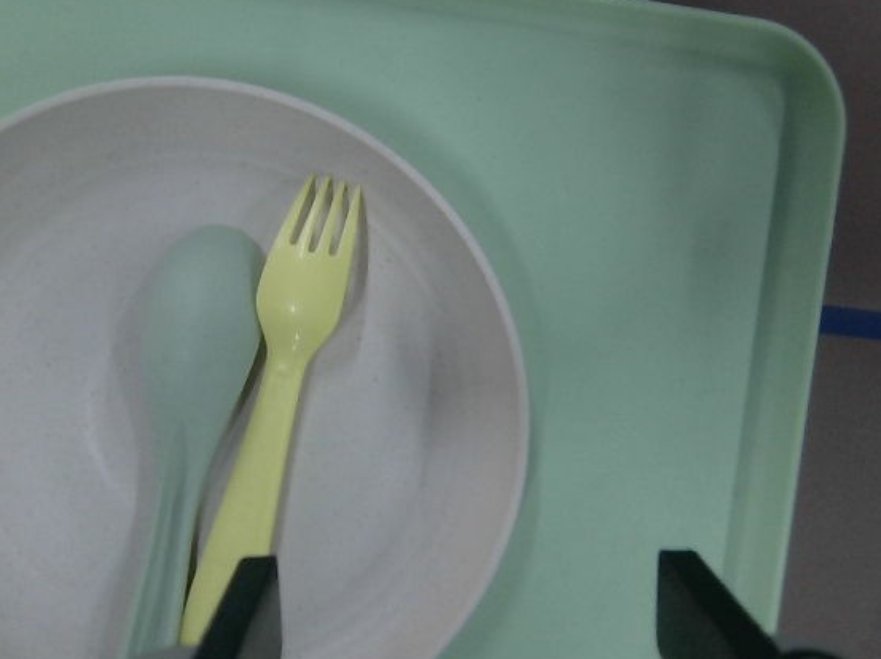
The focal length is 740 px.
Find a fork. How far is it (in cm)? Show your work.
Location: (305, 276)
Edge pixels: (229, 581), (329, 178)
Size in pixels = √((329 − 229)² + (581 − 178)²) = 415 px
Actual size ≈ 13.1 cm
Distance = focal length × actual size ÷ size in pixels = 740 × 13.1 ÷ 415 = 23.4 cm
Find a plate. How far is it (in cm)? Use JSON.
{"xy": [32, 239], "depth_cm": 22.4}
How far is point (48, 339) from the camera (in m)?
0.232
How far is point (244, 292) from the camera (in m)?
0.230
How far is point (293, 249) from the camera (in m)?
0.227
